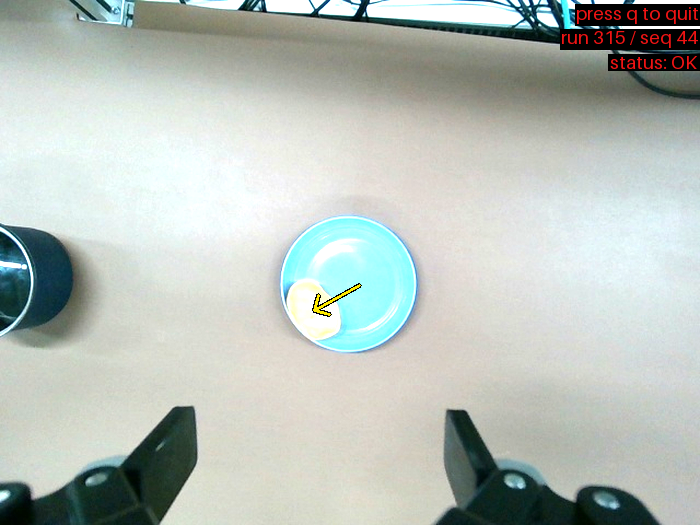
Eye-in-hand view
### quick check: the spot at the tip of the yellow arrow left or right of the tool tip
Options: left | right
left

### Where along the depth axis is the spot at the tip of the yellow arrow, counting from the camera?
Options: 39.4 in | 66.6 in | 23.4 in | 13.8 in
23.4 in

